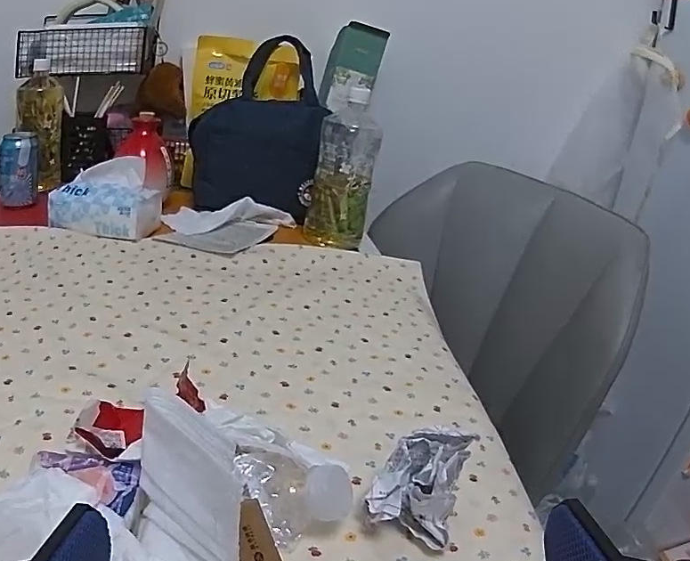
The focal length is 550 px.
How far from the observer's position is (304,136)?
0.801 m

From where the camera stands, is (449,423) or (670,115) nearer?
(449,423)

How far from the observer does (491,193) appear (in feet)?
2.929

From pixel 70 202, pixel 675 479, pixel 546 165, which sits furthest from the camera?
pixel 546 165

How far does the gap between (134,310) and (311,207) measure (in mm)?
348

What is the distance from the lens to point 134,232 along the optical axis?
2.182 ft

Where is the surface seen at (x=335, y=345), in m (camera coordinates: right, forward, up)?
(-0.009, 0.526, -0.063)

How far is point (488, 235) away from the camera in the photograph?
0.877 metres

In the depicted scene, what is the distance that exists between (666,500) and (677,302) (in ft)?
1.520

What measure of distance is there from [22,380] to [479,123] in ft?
3.600

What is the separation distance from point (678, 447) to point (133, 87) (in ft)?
4.464

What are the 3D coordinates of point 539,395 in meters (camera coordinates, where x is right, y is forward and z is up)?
(0.281, 0.739, -0.159)

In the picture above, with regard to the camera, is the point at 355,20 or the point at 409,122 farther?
the point at 409,122

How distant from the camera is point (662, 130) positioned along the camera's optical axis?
1105mm

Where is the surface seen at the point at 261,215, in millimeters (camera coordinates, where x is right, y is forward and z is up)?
(-125, 818, 100)

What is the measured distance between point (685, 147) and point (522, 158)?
0.406 m

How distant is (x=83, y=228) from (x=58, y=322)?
0.236 meters

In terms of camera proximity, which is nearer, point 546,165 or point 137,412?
point 137,412

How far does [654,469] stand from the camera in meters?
1.075

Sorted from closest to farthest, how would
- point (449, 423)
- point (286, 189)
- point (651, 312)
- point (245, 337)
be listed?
point (449, 423)
point (245, 337)
point (286, 189)
point (651, 312)

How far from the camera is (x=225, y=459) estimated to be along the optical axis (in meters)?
0.227

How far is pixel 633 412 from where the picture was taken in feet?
3.841

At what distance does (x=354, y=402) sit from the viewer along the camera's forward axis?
1.459 ft
